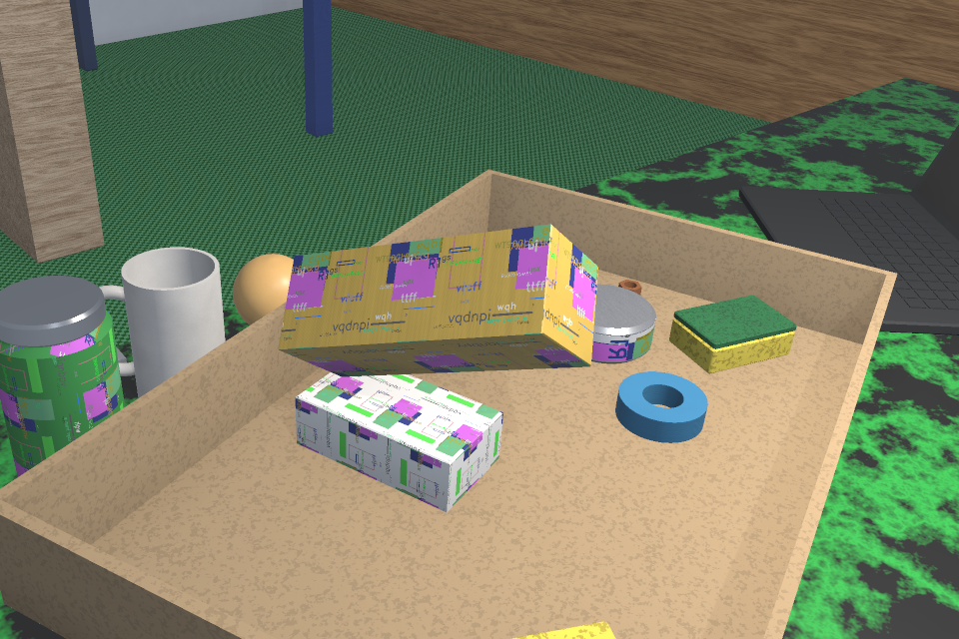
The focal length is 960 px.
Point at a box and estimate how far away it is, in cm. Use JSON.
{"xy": [401, 433], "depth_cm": 63.9}
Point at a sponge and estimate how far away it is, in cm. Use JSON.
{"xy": [731, 333], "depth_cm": 80.5}
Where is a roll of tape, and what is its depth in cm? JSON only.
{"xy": [657, 418], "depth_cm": 71.3}
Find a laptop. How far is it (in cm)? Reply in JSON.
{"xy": [882, 238], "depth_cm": 105.4}
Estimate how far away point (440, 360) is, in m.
0.619
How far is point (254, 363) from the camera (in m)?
0.691
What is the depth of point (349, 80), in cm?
356.9
